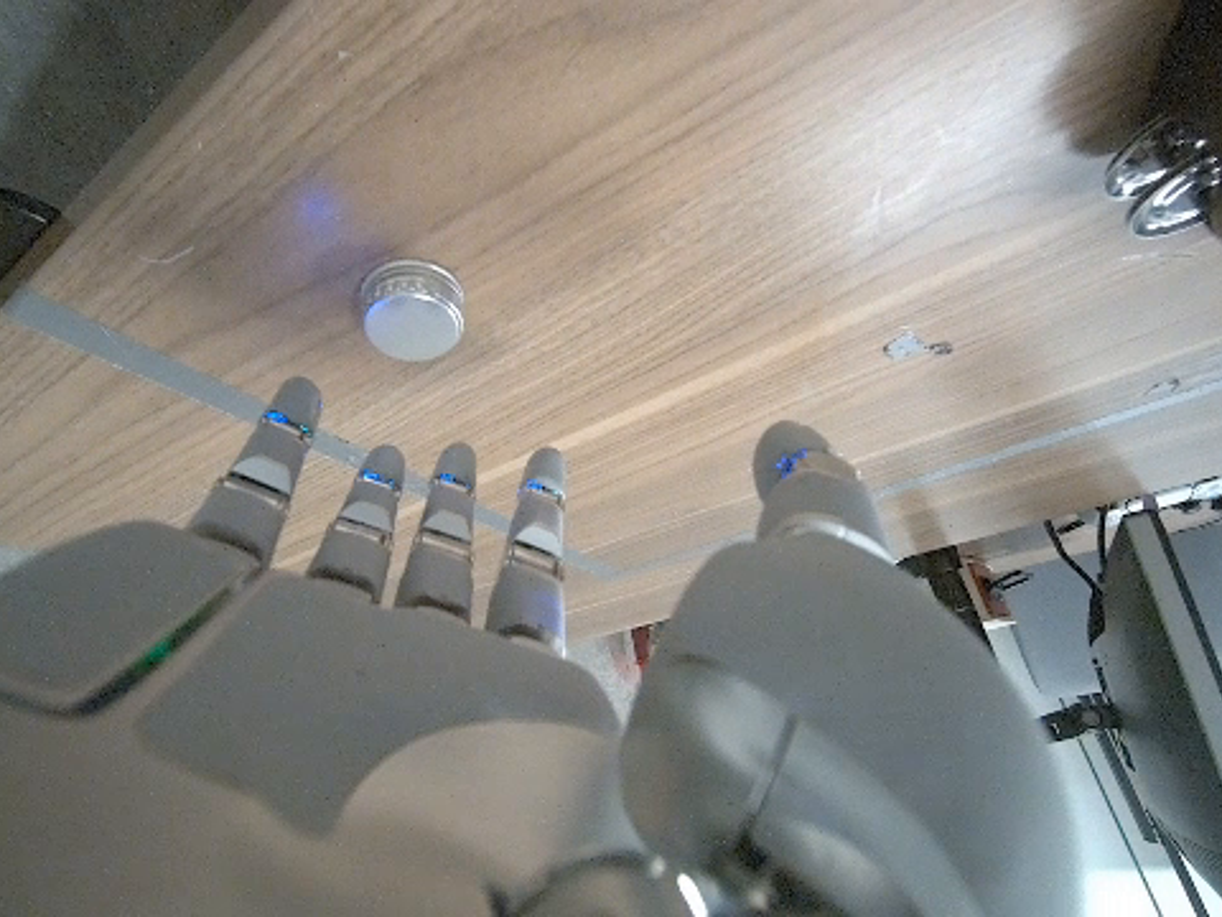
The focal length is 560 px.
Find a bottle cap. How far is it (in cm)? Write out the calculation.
Pixel: (411, 317)
Edge pixels: (362, 312), (462, 312)
Apparent size = 462 - 362 = 100 px
Actual size ≈ 3.5 cm
Distance = focal length * actual size / apparent size = 560 * 3.5 / 100 = 19.6 cm
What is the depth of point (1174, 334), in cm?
30.5
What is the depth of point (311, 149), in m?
0.160
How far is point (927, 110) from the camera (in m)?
0.174
